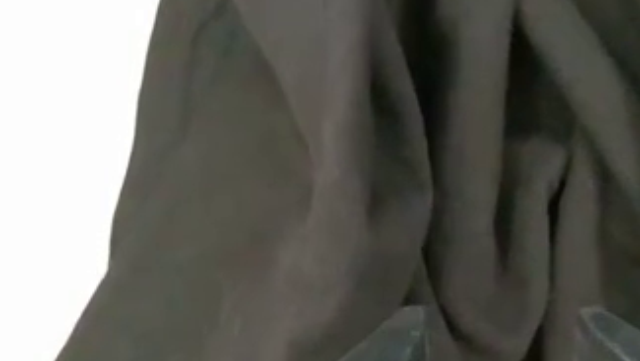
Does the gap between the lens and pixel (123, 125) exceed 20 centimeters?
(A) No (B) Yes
(B)
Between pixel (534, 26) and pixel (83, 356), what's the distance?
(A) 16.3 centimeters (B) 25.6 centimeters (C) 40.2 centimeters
(A)
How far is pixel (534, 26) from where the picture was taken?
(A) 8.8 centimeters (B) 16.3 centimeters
(B)
